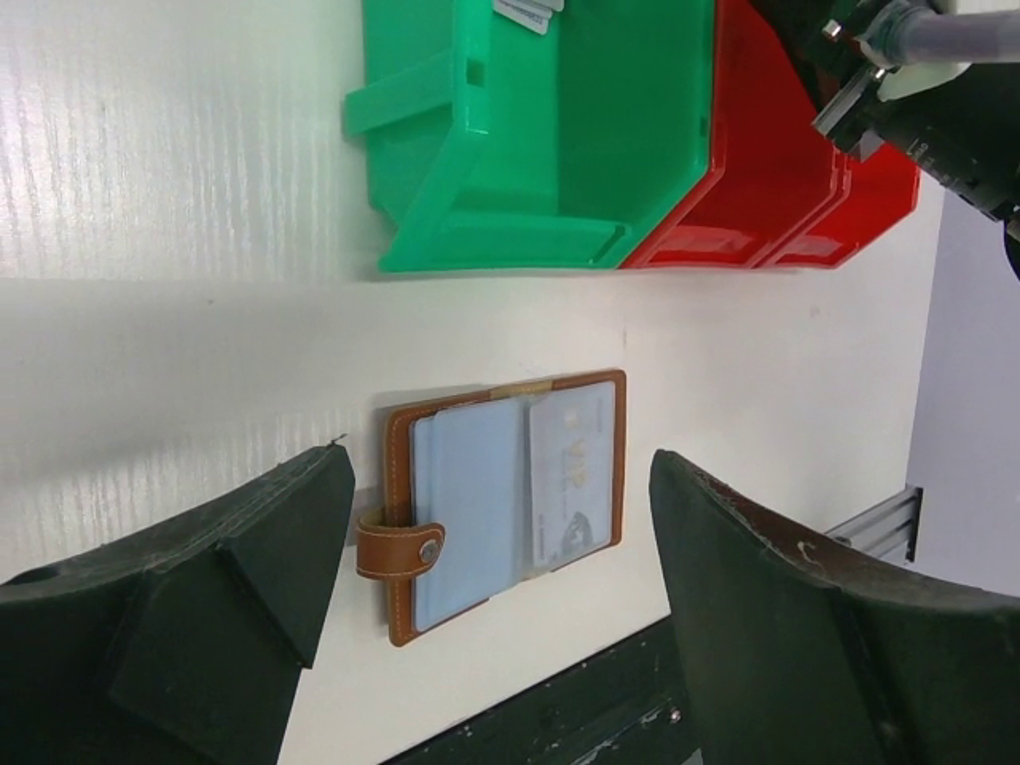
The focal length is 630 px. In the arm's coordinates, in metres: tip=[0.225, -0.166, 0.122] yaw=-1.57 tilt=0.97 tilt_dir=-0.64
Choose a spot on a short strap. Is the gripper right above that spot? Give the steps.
Short strap: at (400, 550)
Going straight down, the gripper lands at: (310, 392)
Error right in the image ≈ 0.023 m
Error up in the image ≈ -0.062 m
Image right, in the arm's axes = (cos(yaw), sin(yaw)) = (cos(-1.57), sin(-1.57)) = (0.001, -1.000)
Image up, in the arm's axes = (-sin(yaw), cos(yaw)) = (1.000, 0.001)
Move = error right × image right + error up × image up = 0.023 × (0.001, -1.000) + (-0.062) × (1.000, 0.001) = (-0.062, -0.023) m
Goal = tip + move = (0.225, -0.166) + (-0.062, -0.023) = (0.163, -0.189) m
Distance to move = √((-0.062)² + (-0.023)²) = 0.066 m
Lined up (within 0.02 m)? 0.066 ≥ 0.02, so no
